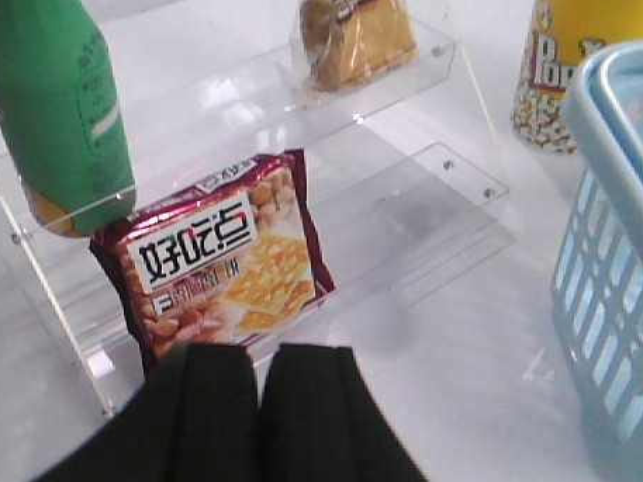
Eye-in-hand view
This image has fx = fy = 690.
width (the maroon-edged cracker packet)	0.14 meters
lens-to-maroon-edged cracker packet distance	0.42 meters
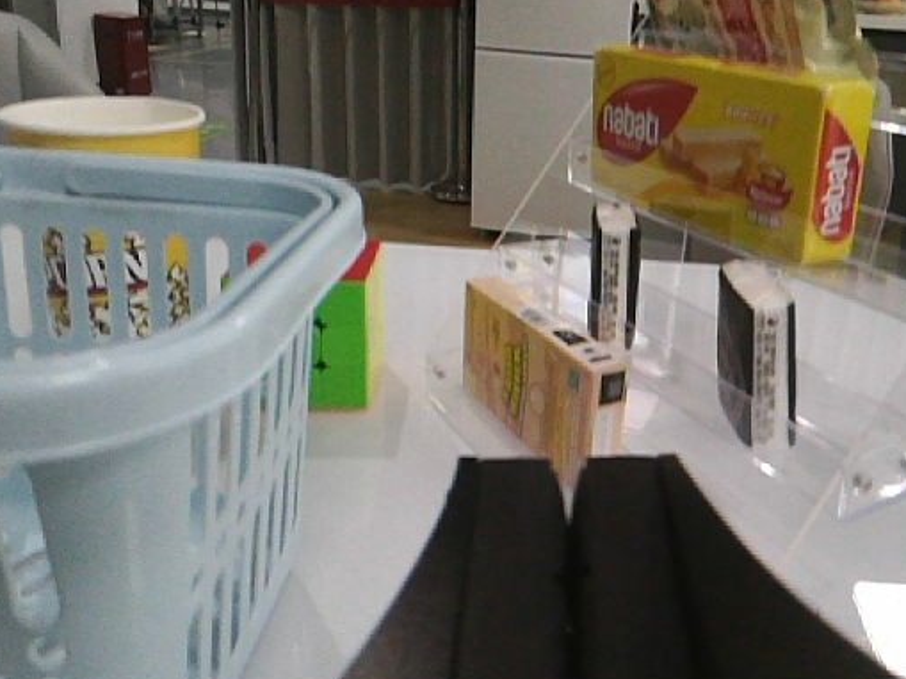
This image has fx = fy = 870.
width (the yellow nabati box at pixel [743, 150])	0.09 meters
lens-to-yellow nabati box at pixel [743, 150] distance	0.47 meters
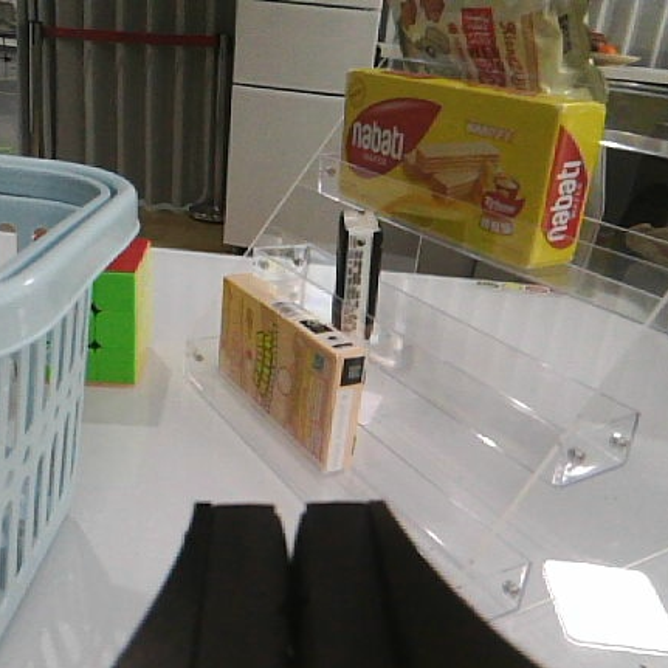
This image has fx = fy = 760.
lens-to-yellow nabati box at pixel [484, 166] distance	0.45 meters
